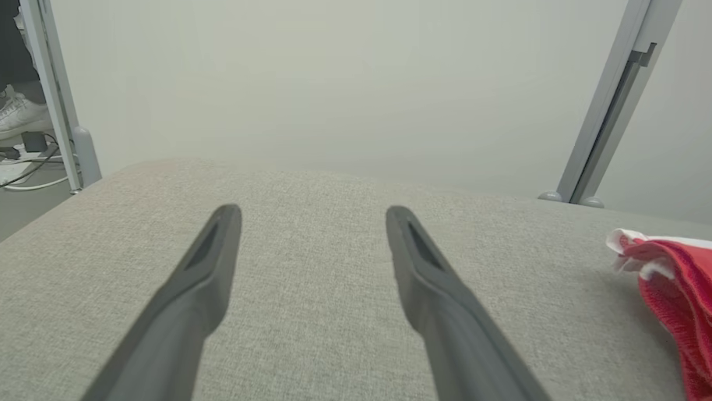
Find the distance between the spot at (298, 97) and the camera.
70.2cm
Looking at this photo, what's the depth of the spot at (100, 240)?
29.9cm
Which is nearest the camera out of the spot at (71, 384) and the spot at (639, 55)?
the spot at (71, 384)
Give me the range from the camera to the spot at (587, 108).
64.1cm
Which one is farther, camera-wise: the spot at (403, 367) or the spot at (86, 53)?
the spot at (86, 53)
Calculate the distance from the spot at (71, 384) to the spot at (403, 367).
18.0cm
